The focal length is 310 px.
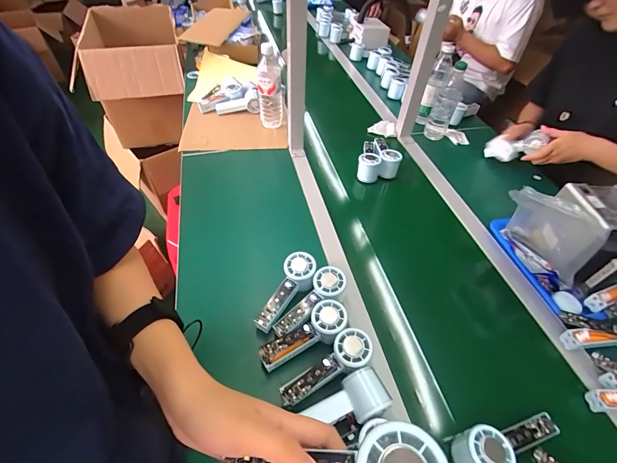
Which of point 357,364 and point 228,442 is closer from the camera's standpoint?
point 228,442

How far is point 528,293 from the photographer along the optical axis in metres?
0.60

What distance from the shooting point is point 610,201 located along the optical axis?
614 mm

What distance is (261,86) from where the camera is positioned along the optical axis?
33.30 inches

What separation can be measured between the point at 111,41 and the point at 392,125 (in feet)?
4.36

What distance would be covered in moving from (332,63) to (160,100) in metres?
0.74

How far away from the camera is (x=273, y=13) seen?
5.303 feet

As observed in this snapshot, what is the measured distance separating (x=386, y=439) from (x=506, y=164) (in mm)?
883

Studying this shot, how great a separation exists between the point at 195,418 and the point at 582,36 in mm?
1174

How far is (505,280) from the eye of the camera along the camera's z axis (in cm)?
63.9

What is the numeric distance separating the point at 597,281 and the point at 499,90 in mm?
1346

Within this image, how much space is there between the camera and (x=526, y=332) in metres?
0.60

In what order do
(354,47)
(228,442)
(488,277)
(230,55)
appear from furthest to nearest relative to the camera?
(354,47)
(230,55)
(488,277)
(228,442)

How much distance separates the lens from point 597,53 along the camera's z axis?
81.8 centimetres

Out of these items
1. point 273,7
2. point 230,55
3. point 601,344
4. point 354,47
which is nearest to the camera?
point 601,344

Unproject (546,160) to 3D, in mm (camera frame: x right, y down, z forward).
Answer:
(610, -182, 803)

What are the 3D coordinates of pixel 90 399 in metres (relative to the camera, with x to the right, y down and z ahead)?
(-0.151, 0.116, 0.216)

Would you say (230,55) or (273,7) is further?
(273,7)

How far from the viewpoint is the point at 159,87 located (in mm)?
1145

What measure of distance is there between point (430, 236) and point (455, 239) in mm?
61

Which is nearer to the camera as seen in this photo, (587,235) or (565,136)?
(587,235)

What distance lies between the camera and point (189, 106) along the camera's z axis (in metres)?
1.01

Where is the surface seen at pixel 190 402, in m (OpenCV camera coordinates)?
(-0.085, 0.122, 0.224)
